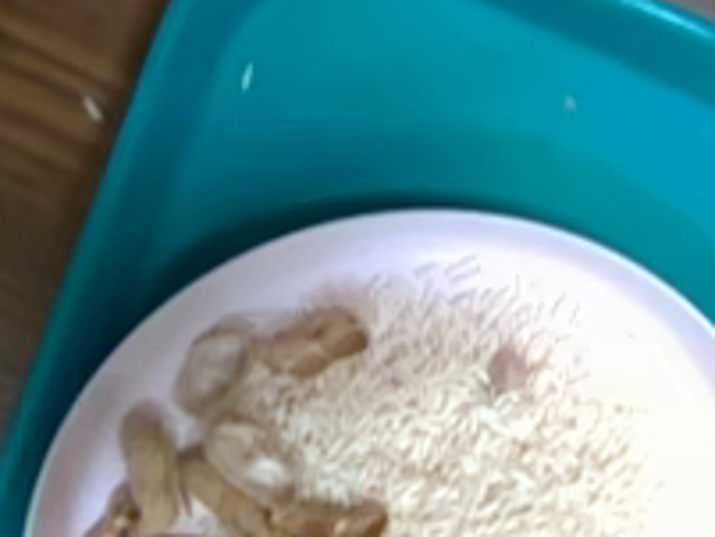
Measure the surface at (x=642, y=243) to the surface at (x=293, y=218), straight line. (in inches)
3.3 inches
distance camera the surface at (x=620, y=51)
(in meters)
0.266 meters
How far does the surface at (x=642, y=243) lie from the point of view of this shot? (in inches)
11.0 inches
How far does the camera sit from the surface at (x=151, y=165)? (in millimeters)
262 millimeters
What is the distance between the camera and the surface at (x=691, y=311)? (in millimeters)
260 millimeters
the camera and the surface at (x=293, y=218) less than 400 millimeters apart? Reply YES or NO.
YES
